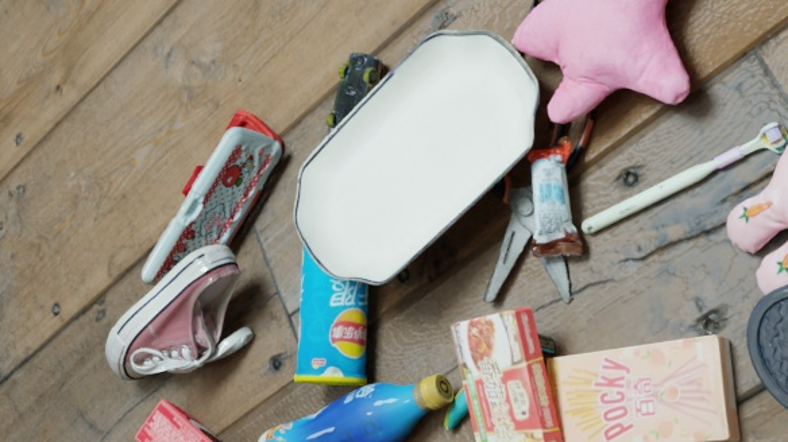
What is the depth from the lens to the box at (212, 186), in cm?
133.8
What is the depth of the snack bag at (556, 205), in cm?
108.4
